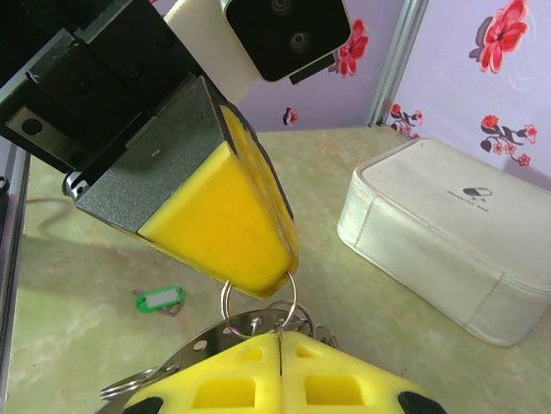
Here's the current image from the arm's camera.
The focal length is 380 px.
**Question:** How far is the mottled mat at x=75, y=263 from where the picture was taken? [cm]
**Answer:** It's roughly 41.3 centimeters from the lens.

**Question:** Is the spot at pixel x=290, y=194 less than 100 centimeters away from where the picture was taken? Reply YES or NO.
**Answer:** YES

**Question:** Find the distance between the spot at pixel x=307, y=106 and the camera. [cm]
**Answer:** Roughly 85.6 centimeters.

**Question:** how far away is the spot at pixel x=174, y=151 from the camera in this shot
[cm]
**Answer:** Around 11.2 centimeters.

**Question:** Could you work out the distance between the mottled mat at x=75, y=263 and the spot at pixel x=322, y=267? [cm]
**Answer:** I get 28.2 centimeters.

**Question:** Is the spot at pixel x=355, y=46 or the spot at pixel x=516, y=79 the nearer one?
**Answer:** That would be the spot at pixel x=516, y=79.

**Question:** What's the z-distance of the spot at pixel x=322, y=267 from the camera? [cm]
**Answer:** 46.9 centimeters from the camera.

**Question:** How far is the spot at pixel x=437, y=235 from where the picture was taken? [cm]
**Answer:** 41.5 centimeters or so.

